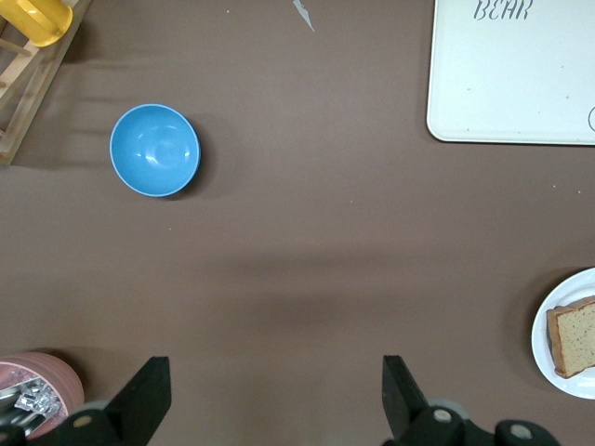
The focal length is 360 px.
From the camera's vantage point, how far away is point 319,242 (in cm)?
59.2

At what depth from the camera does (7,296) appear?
2.069 feet

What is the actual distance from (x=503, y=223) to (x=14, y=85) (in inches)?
30.29

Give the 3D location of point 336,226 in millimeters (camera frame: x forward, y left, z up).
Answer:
(587, -58, 1)

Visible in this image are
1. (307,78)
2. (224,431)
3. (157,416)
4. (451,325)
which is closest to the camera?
(157,416)

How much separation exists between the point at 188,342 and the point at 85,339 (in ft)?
0.61

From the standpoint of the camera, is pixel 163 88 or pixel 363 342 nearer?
pixel 163 88

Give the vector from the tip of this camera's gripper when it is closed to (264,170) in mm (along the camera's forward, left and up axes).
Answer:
(413, 47, 153)

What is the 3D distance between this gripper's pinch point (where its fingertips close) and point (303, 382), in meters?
0.51

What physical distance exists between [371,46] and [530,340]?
0.55 meters

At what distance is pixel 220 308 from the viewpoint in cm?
61.6

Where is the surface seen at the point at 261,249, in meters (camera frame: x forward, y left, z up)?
(0.598, 0.064, -0.037)

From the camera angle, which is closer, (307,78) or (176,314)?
(307,78)

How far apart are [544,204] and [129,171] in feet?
2.13

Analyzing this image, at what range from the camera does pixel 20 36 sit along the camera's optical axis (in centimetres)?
56.5

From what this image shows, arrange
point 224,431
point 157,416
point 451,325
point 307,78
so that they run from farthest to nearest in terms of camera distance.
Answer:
point 224,431
point 451,325
point 307,78
point 157,416

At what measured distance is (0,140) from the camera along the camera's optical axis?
22.45 inches

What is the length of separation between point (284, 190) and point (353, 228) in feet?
0.41

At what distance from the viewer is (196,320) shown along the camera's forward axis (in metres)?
0.62

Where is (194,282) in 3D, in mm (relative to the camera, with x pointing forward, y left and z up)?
(611, 179, -93)

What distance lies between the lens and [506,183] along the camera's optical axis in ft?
1.85

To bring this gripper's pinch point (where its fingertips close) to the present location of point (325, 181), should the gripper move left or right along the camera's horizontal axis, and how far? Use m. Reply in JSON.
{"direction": "right", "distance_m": 0.051}

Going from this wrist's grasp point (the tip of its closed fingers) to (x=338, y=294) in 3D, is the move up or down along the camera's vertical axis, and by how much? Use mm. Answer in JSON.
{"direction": "down", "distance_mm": 50}

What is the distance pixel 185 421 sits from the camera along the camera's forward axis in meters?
0.65

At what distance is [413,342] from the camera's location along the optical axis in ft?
2.01

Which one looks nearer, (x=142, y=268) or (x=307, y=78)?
(x=307, y=78)

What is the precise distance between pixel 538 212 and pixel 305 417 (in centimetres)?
52.5
